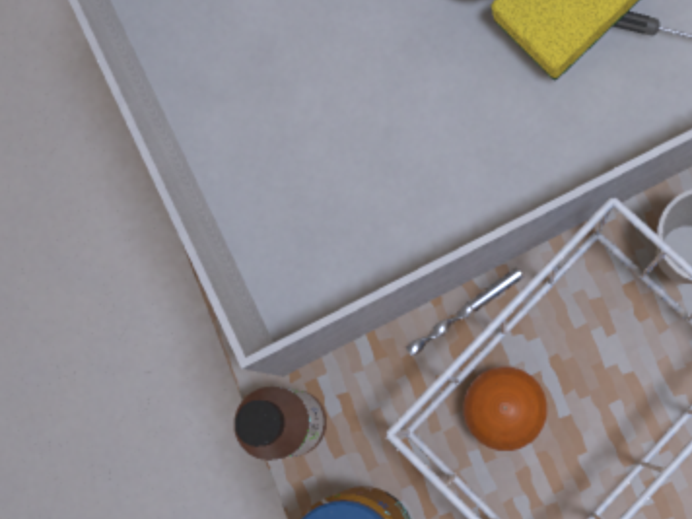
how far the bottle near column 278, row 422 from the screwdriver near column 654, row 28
It comes to 41.6 cm.
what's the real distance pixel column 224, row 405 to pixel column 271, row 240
I get 95.3 cm.
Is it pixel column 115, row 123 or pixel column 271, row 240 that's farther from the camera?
I'd go with pixel column 115, row 123.
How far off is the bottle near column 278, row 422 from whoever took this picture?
Close to 65.9 cm.
